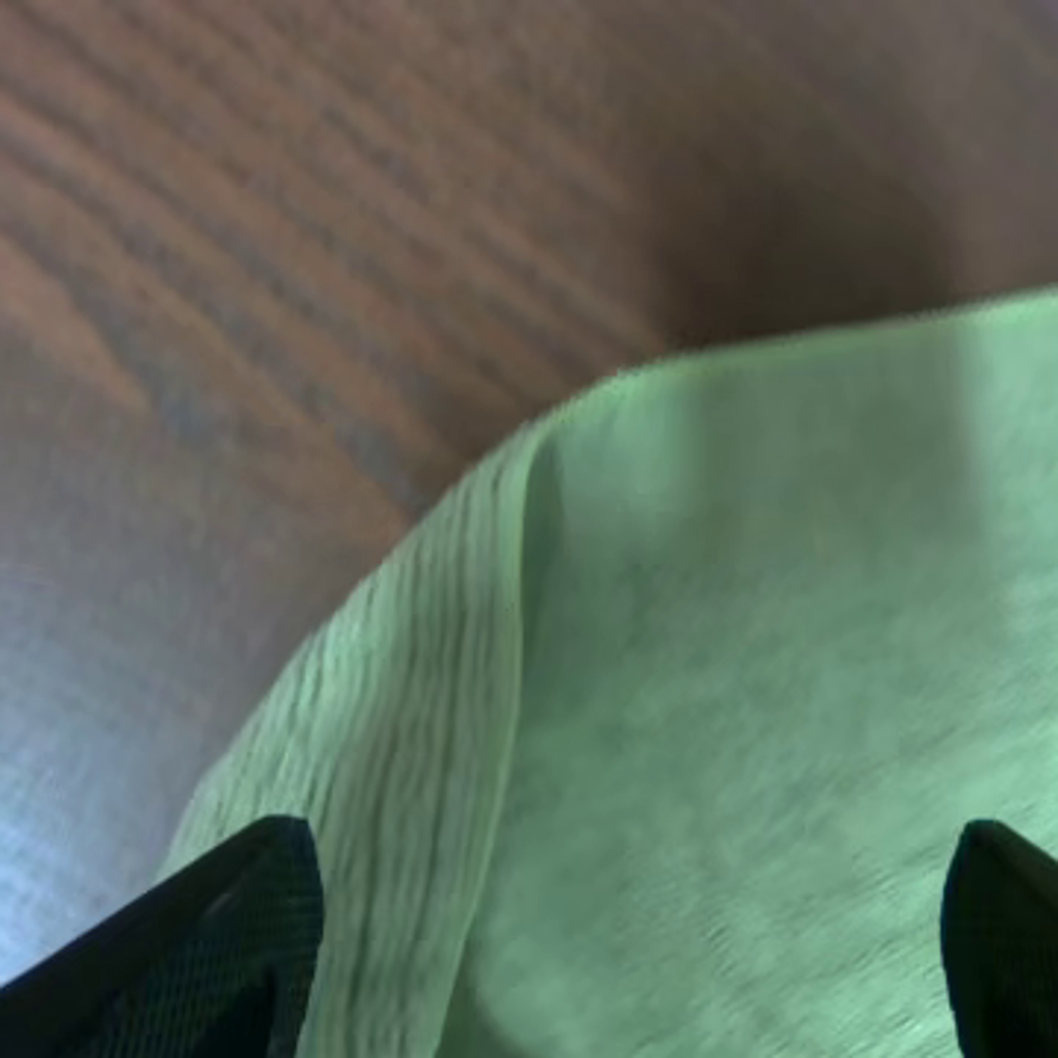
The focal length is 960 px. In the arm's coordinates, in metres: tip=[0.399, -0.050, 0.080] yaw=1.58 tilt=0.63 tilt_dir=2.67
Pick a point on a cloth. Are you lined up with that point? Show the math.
Cloth: pixel (824, 606)
Spot straight below the gripper: (469, 753)
Offset right in the picture: about 0.075 m
Offset up in the picture: about 0.028 m
Picture right, in the arm's axes = (cos(yaw), sin(yaw)) = (cos(1.58), sin(1.58)) = (-0.009, 1.000)
Picture up, in the arm's axes = (-sin(yaw), cos(yaw)) = (-1.000, -0.009)
Move = offset right * picture right + offset up * picture up = 0.075 * (-0.009, 1.000) + 0.028 * (-1.000, -0.009) = (-0.029, 0.075) m
New position = tip + move = (0.399, -0.050) + (-0.029, 0.075) = (0.370, 0.025) m
Distance to move = sqrt((-0.029)^2 + 0.075^2) = 0.080 m
Lined up (within 0.02 m)? 0.080 >= 0.02, so no
